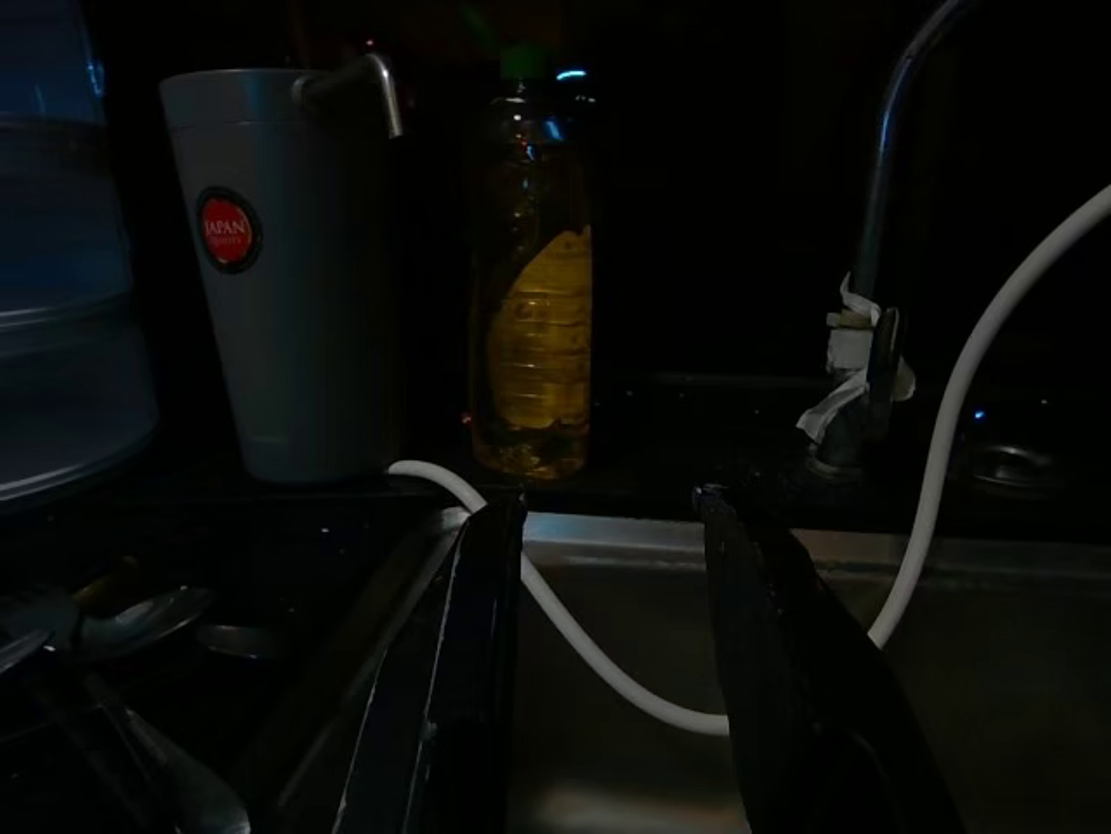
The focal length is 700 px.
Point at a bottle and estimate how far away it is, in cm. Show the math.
Location: (537, 330)
Endpoints: (528, 478), (535, 98)
Size in the image = √((535 − 528)² + (478 − 98)²) = 380 px
Real size ≈ 23.7 cm
Distance = focal length × real size / size in the image = 700 × 23.7 / 380 = 43.7 cm
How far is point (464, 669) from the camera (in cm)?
6.8
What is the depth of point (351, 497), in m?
0.43
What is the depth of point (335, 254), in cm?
39.8
